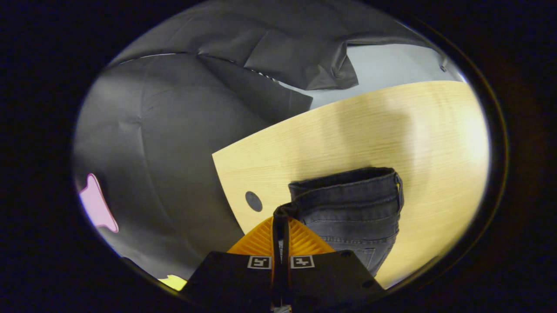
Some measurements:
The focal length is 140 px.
Tell me the distance from the viewpoint to the table at pixel (391, 126).
=> Roughly 0.117 m.
Please report the distance between the lens and the spot at (218, 66).
=> Roughly 0.357 m.
Depth ordering question: the spot at (289, 227) in front of the jeans at pixel (348, 200) relative to the camera?
=> Yes.
Which of the spot at (361, 74) and the spot at (327, 128) is at the front, depth-wise?
=> The spot at (327, 128).
checking depth order, the spot at (266, 201) or the spot at (365, 190) nearer the camera?
=> The spot at (365, 190).
Kindly provide the distance between the table at pixel (391, 126) and the jeans at pixel (348, 200).
=> Roughly 0.113 m.
the depth at the spot at (285, 79)?
=> Roughly 0.611 m.
